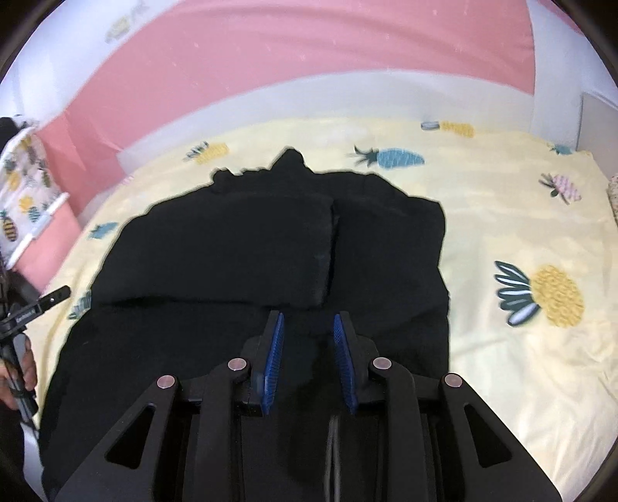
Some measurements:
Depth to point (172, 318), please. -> 23.2cm or so.
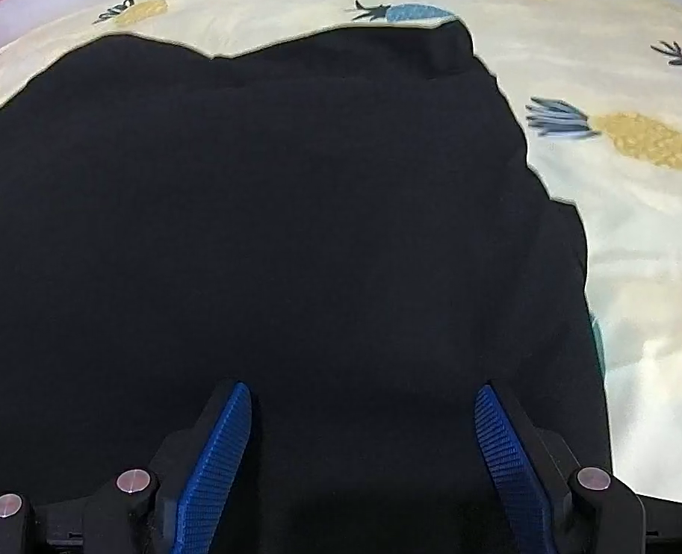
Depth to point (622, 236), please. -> 25.0cm or so.
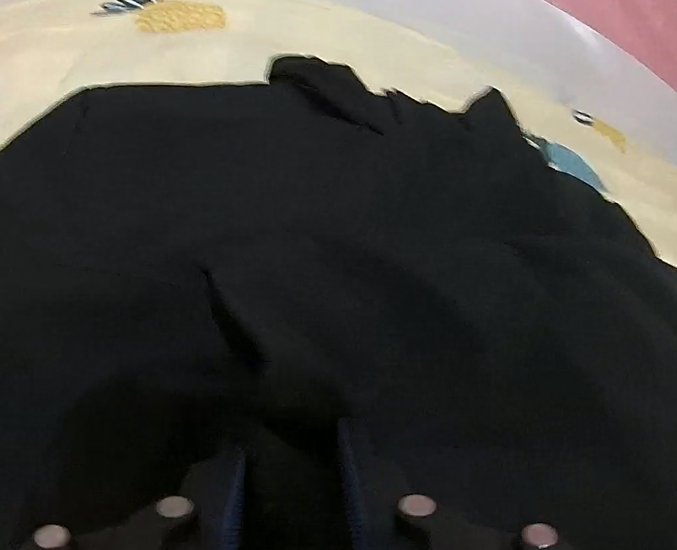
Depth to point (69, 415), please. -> 9.8cm or so.
